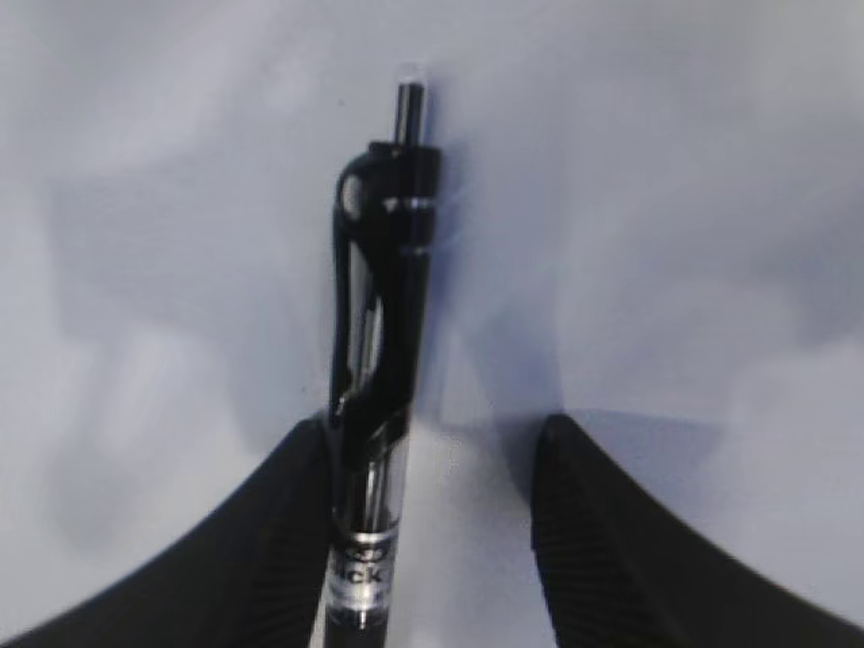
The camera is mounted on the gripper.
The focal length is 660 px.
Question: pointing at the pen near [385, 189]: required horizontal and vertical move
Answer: 0.6 centimeters to the left / 4.6 centimeters up

